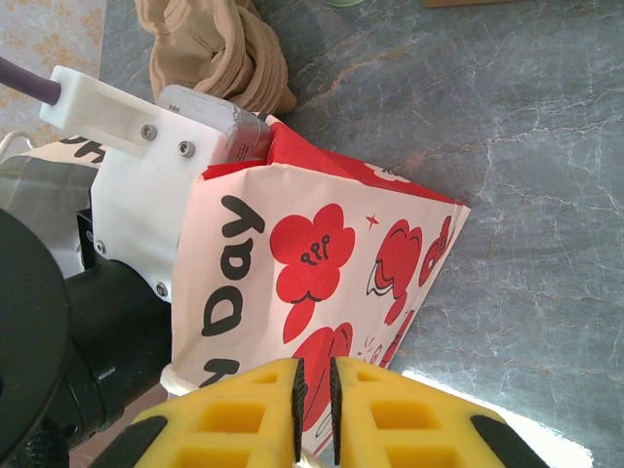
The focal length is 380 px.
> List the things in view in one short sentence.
There is a printed paper bag, a bunched tan cloth item, yellow gripper fingers, and black and white robot parts on a grey marbled surface.
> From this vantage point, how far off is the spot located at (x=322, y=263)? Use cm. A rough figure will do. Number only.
15
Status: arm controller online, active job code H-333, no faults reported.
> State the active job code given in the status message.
H-333
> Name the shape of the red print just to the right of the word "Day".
A flower
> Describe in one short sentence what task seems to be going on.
A robot seems to be handling a printed paper bag on a table.
